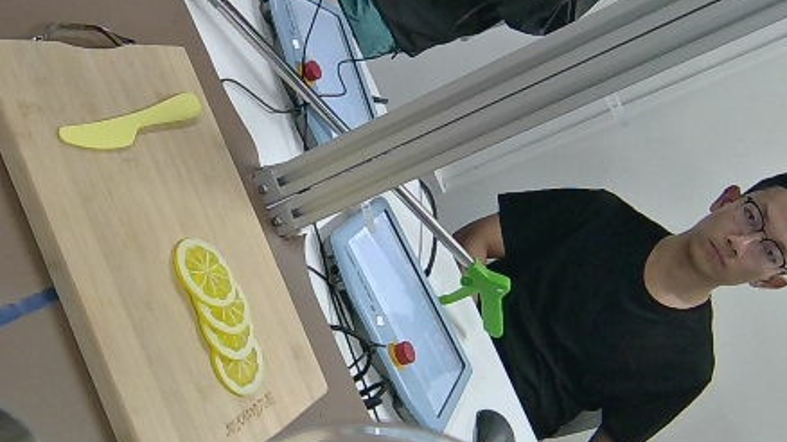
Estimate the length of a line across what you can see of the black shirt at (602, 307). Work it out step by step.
Real size ~ 49.2 cm
Endpoints: (598, 191), (608, 432)
Apparent size = sqrt((608 - 598)**2 + (432 - 191)**2) = 241 px
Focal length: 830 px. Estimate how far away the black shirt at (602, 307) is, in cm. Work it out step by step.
Depth = focal length * real size / apparent size = 830 * 49.2 / 241 = 169.4 cm
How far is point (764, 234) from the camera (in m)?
1.477
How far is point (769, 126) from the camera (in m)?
2.285
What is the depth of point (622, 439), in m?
1.680
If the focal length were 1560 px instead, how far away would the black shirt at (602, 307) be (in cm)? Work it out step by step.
Depth = focal length * real size / apparent size = 1560 * 49.2 / 241 = 318.5 cm
